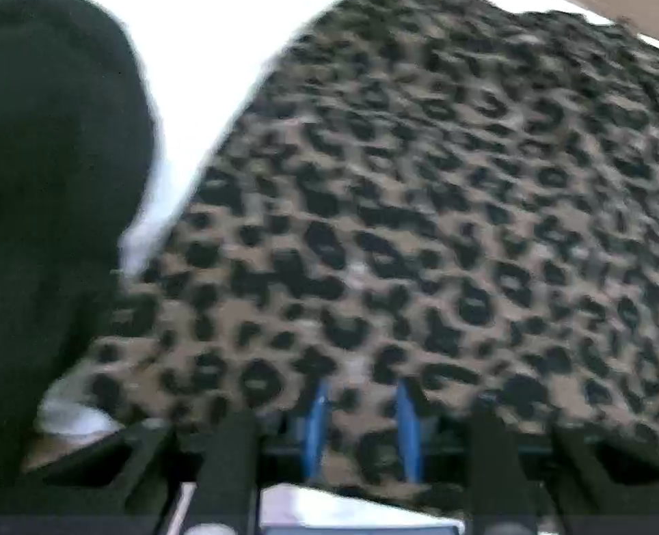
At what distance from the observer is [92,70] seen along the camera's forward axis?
0.722ft

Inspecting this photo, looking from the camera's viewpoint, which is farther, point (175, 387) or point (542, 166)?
point (542, 166)

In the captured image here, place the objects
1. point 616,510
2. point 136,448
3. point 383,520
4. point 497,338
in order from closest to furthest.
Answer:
point 616,510 < point 136,448 < point 383,520 < point 497,338

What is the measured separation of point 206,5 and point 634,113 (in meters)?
0.31

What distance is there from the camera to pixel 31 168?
0.630ft

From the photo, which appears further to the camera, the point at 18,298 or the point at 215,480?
the point at 18,298

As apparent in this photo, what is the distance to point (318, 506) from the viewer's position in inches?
6.75

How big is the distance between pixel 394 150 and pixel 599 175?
0.402 feet

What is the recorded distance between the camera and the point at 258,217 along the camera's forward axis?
23.9 centimetres

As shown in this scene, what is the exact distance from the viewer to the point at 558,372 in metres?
0.21

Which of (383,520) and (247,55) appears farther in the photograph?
(247,55)

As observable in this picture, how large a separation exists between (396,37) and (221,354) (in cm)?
23.5

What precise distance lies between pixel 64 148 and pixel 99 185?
2.5 cm

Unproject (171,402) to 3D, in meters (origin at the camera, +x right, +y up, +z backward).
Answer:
(-0.063, -0.053, -0.188)

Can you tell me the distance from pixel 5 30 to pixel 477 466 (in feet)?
0.94

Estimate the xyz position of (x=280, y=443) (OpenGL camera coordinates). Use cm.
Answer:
(-1.0, -3.3, -9.2)

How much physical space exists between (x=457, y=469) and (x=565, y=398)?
0.15 meters

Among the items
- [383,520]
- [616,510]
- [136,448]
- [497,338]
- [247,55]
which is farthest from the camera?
[247,55]

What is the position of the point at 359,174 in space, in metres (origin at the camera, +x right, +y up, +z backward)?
(0.015, 0.048, -0.256)

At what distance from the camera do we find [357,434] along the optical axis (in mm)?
190

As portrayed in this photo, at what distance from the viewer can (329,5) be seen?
0.32m

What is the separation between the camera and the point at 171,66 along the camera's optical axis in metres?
0.28

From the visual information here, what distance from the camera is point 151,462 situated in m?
0.08
